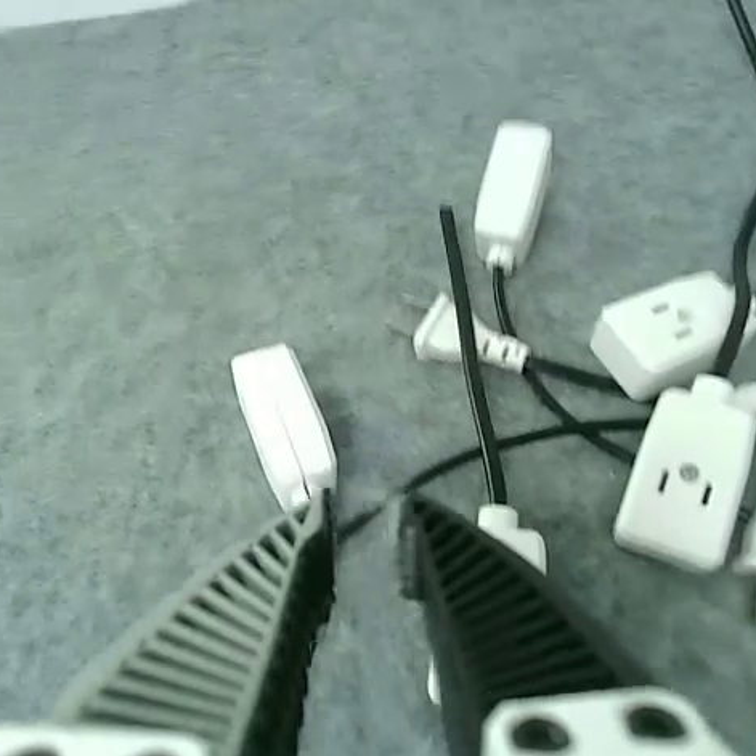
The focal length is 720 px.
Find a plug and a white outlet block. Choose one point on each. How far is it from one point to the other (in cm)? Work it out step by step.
Plug: at (519, 164), depth ≈ 27.9 cm
White outlet block: at (658, 336), depth ≈ 24.0 cm
Difference across the image ≈ 8.0 cm
Depth difference = 27.9 − 24.0 = 3.9 cm
Straight-line distance = √(difference across the image² + depth difference²) = √(8.0² + 3.9²) = 8.9 cm
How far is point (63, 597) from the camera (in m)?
0.233
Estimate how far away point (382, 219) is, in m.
0.310
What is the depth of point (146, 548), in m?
0.240
